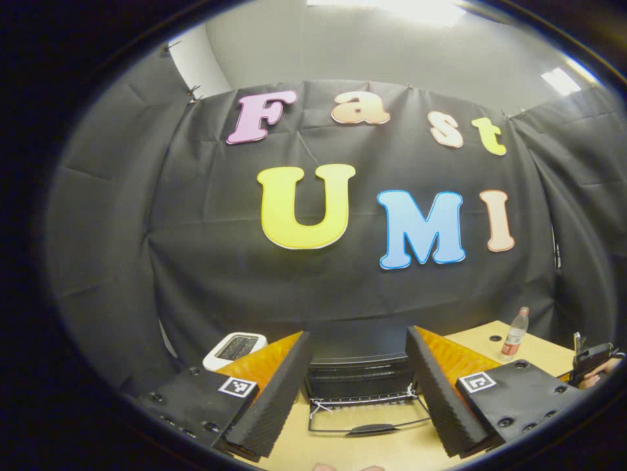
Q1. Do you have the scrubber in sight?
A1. no

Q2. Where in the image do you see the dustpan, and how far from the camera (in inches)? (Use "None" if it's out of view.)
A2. None

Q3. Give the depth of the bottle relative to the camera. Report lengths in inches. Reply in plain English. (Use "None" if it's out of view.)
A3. Roughly 12.7 in.

